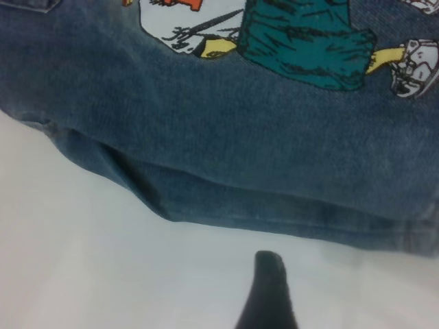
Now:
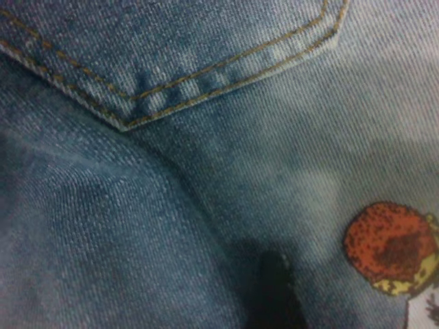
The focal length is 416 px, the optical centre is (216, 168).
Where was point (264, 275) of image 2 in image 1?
on the gripper
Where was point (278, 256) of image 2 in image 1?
on the gripper
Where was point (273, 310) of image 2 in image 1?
on the gripper
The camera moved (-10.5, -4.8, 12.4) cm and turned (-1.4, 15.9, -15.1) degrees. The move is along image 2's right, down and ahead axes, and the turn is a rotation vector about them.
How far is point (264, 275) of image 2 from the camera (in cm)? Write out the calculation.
Match in image 1: it moves with the camera, so can't triangulate
Depth ≈ 10.8 cm
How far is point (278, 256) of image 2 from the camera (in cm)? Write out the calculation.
Match in image 1: it moves with the camera, so can't triangulate
Depth ≈ 11.8 cm
